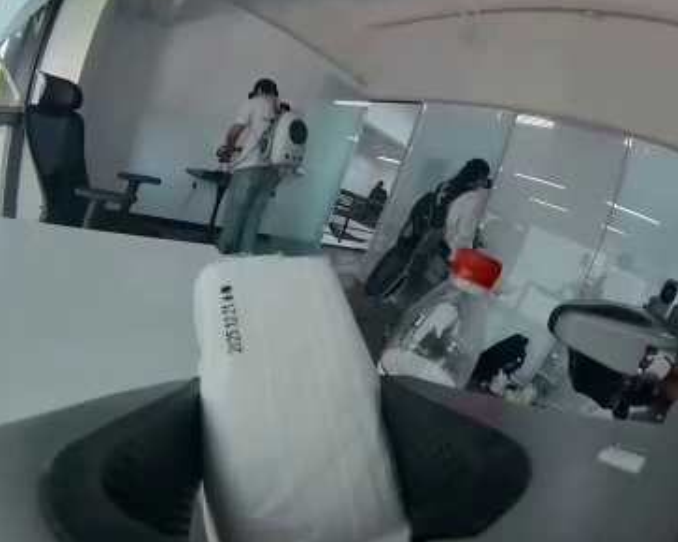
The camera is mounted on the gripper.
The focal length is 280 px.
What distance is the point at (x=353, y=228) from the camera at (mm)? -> 3901 mm
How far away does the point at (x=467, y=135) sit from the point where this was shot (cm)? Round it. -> 274 cm
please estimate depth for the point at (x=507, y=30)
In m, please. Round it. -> 2.21 m
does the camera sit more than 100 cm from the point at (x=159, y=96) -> Yes
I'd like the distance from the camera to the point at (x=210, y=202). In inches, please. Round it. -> 113 in
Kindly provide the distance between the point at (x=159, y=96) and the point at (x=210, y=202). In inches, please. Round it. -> 49 in
